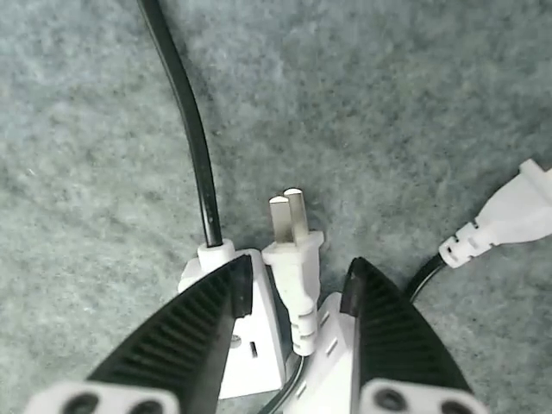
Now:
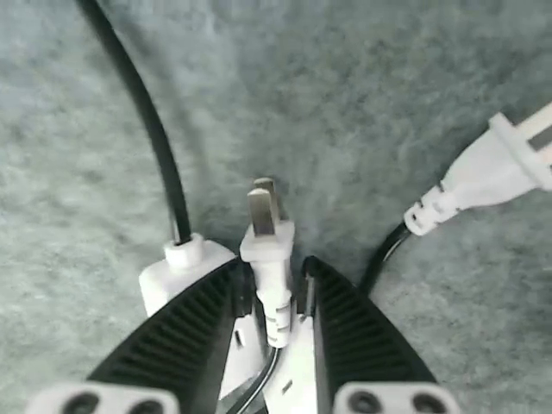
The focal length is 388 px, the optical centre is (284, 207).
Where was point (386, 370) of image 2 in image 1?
on the gripper
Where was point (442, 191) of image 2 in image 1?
[476, 228]
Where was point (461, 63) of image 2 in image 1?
[496, 114]
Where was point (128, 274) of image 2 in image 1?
[172, 291]
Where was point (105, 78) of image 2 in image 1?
[178, 110]
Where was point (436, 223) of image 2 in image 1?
[470, 257]
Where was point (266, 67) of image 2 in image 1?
[323, 108]
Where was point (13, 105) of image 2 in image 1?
[90, 129]
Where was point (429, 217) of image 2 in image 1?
[463, 251]
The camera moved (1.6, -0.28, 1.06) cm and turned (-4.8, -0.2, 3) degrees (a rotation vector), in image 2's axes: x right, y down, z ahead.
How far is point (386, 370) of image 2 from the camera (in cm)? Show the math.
In image 1: it moves with the camera, so can't triangulate
Estimated depth: about 8.3 cm
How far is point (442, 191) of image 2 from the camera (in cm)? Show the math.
In image 1: (476, 228)
Lens distortion: small
With the camera's turn undone = (476, 228) rotated by (4.8, 0.2, -3) degrees = (478, 185)
Disparity in x = 478 - 442 = 36 px
Pixels from centre = 478 - 284 = 194 px
Depth = (focal length * move right - pixels from centre * move ahead) / disparity = (388 * 1.6 - 194 * 1.06) / 36 = (620.8 - 205.64) / 36 = 415.16 / 36 = 11.5 cm
